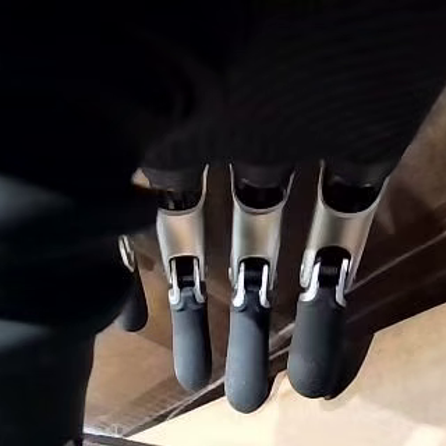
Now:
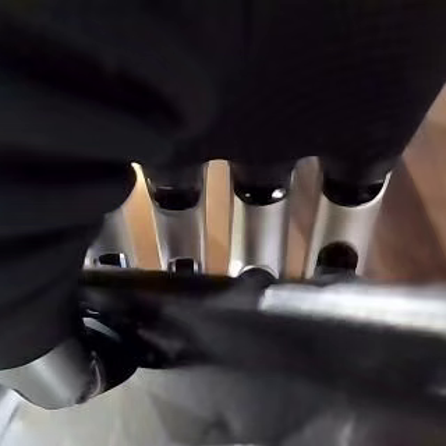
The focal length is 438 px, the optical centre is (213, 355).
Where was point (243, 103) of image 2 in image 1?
on the gripper
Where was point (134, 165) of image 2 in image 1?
on the gripper
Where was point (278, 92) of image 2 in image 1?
on the gripper
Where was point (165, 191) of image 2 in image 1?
on the gripper
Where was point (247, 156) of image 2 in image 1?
on the gripper
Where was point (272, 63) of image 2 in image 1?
on the gripper
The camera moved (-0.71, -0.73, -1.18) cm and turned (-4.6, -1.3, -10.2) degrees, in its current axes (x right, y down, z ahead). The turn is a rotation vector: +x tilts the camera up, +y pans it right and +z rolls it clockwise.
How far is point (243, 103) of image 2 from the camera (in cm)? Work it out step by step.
Match in image 1: it moves with the camera, so can't triangulate
Depth ≈ 6.5 cm
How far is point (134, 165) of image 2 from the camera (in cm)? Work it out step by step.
Match in image 1: it moves with the camera, so can't triangulate
Depth ≈ 6.3 cm
